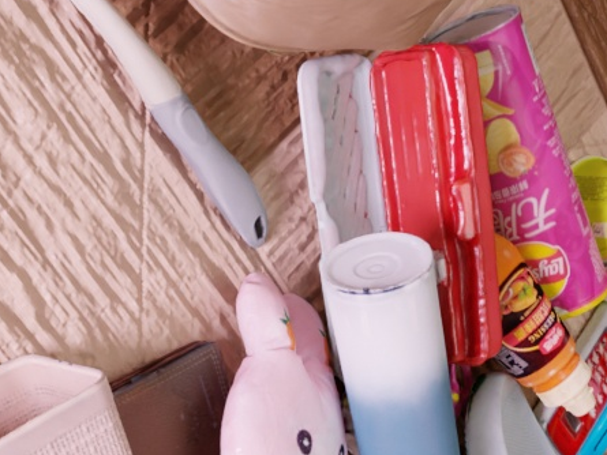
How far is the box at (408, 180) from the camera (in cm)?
77.2
